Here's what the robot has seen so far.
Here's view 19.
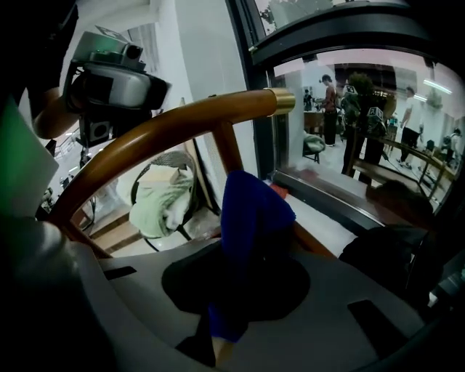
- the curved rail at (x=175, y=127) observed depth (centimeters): 6.7
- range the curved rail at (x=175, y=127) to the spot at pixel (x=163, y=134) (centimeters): 1.0
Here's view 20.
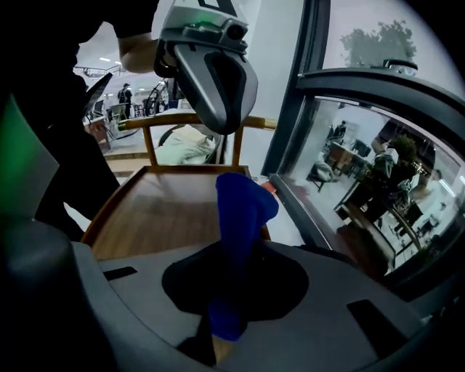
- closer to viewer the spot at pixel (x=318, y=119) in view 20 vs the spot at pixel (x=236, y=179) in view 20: spot at pixel (x=236, y=179) in view 20
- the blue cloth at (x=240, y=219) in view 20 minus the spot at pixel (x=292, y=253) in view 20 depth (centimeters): 2.6
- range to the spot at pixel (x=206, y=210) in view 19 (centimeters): 109.9
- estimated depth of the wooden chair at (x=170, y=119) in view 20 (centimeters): 20.2
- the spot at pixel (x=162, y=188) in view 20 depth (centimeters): 21.4
